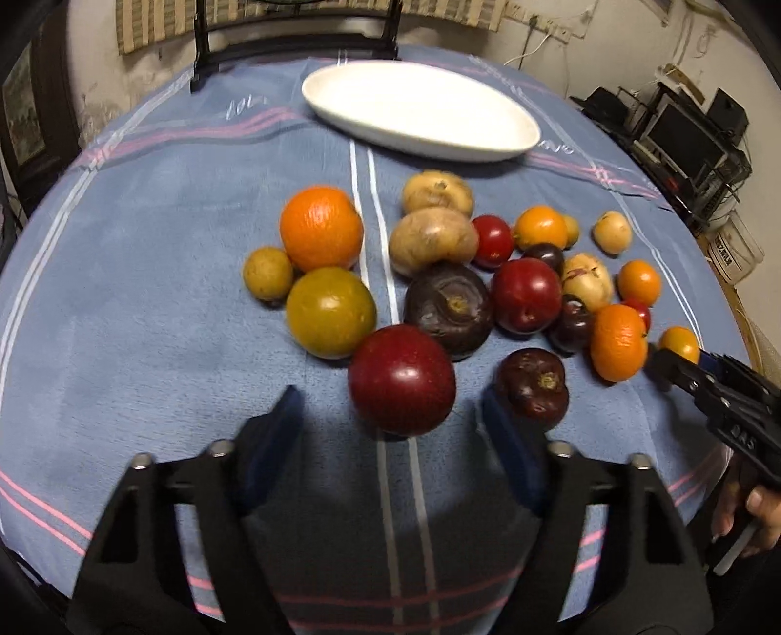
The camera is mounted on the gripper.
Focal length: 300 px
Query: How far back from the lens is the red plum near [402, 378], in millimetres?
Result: 95
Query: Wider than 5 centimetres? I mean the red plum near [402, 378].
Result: no
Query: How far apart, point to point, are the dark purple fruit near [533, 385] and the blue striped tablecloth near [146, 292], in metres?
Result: 0.209
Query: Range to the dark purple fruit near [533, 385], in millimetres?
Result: 117
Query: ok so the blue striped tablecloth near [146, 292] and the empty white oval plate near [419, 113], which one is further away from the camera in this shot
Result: empty white oval plate
